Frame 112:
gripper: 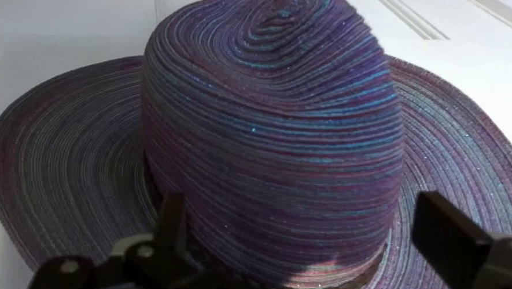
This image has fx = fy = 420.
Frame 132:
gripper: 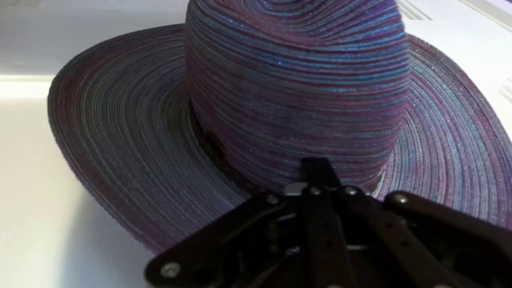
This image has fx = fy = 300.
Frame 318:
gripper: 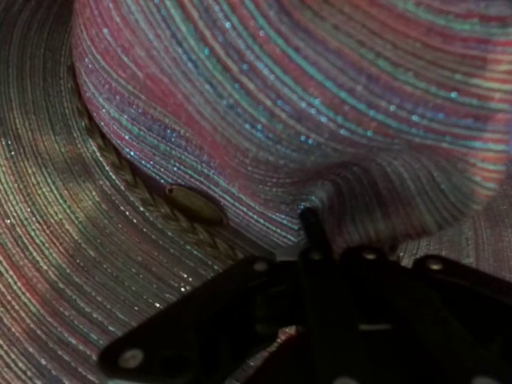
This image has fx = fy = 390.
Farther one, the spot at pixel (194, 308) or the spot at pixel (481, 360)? the spot at pixel (194, 308)
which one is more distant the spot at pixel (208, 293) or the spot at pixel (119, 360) the spot at pixel (208, 293)
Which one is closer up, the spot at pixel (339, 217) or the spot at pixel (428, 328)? the spot at pixel (428, 328)
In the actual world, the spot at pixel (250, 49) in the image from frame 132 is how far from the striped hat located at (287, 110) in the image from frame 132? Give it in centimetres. about 3.7 centimeters
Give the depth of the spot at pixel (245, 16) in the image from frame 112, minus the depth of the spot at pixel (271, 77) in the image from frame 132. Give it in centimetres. 11.6 centimeters
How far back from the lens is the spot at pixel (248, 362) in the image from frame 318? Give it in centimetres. about 11.2 centimeters
